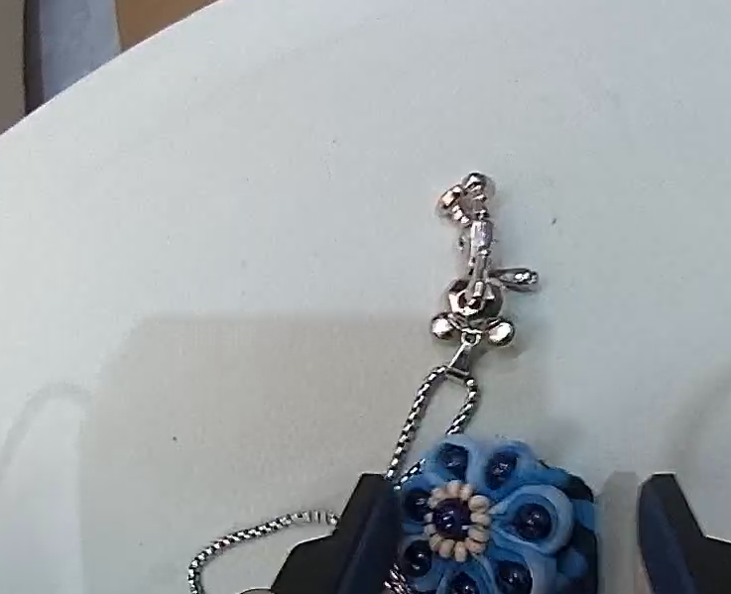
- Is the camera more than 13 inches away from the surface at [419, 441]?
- no
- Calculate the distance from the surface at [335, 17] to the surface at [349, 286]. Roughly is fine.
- 3 inches
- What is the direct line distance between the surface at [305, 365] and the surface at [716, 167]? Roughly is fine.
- 5 inches
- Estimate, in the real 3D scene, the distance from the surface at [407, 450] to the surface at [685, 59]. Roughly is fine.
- 5 inches
